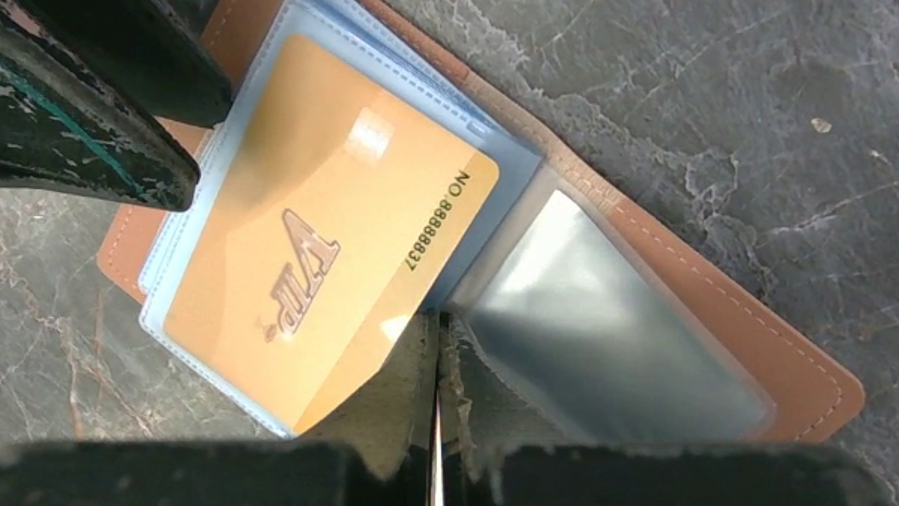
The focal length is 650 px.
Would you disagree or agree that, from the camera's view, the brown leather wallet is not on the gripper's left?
Agree

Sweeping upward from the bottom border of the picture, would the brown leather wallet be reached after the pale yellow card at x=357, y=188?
No

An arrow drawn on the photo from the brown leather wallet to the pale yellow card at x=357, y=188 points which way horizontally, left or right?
Left

